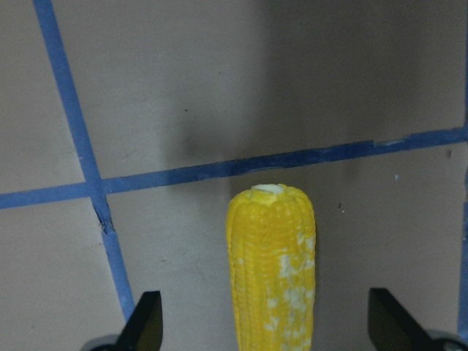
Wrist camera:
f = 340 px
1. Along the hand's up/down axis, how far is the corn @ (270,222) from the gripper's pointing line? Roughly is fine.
4cm up
